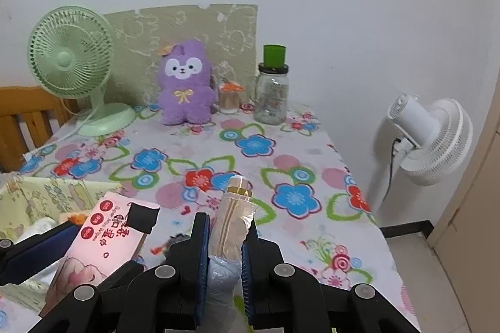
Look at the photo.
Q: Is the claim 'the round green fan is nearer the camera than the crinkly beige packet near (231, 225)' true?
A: no
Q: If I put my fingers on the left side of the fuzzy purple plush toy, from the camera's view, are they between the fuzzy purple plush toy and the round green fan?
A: yes
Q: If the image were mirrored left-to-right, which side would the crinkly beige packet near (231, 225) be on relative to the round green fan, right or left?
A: left
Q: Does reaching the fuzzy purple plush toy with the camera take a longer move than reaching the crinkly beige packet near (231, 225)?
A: yes
